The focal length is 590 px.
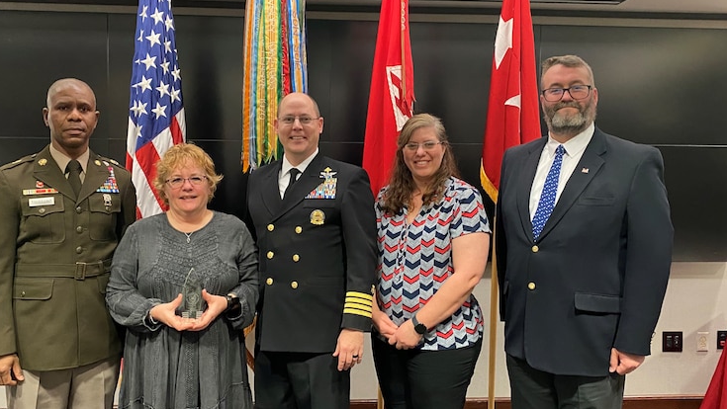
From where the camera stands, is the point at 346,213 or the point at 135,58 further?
the point at 135,58

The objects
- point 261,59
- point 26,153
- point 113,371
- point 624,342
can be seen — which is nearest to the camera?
point 624,342

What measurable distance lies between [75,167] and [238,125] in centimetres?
123

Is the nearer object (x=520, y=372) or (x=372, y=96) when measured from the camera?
(x=520, y=372)

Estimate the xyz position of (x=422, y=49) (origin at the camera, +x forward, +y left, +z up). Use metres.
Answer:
(3.22, -0.32, 0.84)

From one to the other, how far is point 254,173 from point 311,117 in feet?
1.00

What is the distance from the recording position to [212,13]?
3.15 meters

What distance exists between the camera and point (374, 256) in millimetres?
1885

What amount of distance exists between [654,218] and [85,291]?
5.82 feet

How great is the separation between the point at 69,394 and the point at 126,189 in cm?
73

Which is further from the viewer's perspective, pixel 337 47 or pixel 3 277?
pixel 337 47

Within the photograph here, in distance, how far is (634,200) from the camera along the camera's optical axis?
5.50 feet

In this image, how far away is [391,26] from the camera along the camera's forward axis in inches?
104

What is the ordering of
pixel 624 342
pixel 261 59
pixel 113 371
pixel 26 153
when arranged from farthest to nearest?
pixel 26 153 > pixel 261 59 > pixel 113 371 > pixel 624 342

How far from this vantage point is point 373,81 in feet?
8.82

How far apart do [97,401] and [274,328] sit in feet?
2.30

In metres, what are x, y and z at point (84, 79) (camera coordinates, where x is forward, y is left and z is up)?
(3.07, 1.45, 0.65)

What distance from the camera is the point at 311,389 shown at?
189 centimetres

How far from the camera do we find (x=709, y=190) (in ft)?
10.9

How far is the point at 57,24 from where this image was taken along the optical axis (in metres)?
3.05

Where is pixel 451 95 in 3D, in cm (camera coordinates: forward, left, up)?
(324, -48, 60)

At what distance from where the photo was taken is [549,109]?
180 cm

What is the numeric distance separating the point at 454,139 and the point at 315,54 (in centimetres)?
88
